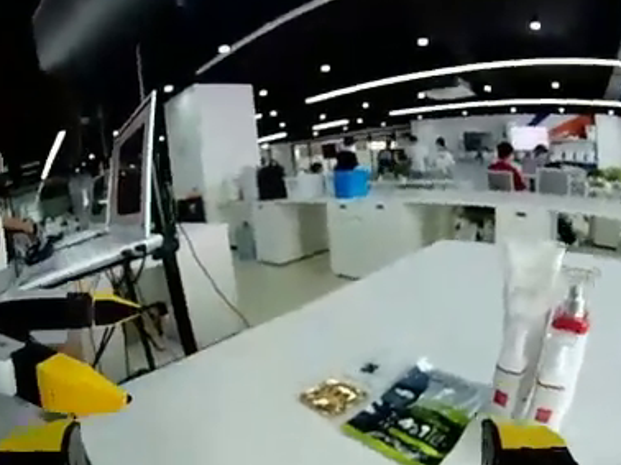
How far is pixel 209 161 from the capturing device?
4.55m

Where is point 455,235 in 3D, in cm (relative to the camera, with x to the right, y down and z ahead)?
(156.3, 0.3, 351.6)

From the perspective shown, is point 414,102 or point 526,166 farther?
point 414,102

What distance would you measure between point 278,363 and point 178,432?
0.612ft

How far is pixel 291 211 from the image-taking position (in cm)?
390.1

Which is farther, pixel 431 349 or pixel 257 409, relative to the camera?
pixel 431 349

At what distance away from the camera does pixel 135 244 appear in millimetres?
484

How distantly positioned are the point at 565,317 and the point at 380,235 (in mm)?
2737

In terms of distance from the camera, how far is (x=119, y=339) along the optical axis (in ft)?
5.37

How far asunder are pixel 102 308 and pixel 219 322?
79.62 inches

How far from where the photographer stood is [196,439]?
12.33 inches

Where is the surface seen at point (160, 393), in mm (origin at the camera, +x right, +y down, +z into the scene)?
(-203, 215, 402)

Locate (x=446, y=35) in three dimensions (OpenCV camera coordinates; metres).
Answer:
(1.692, -2.461, 3.559)

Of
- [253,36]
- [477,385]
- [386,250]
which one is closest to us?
[477,385]

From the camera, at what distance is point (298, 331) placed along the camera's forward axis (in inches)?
22.77

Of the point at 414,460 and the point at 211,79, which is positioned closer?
the point at 414,460

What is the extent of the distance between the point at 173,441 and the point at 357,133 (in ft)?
18.17

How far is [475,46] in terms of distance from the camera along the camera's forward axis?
3.74 m

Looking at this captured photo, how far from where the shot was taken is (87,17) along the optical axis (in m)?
2.18

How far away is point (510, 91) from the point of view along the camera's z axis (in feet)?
15.34

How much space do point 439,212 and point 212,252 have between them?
2.13 metres

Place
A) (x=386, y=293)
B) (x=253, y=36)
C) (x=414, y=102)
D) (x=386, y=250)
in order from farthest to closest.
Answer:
(x=414, y=102), (x=253, y=36), (x=386, y=250), (x=386, y=293)

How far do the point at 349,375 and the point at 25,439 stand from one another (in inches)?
16.18
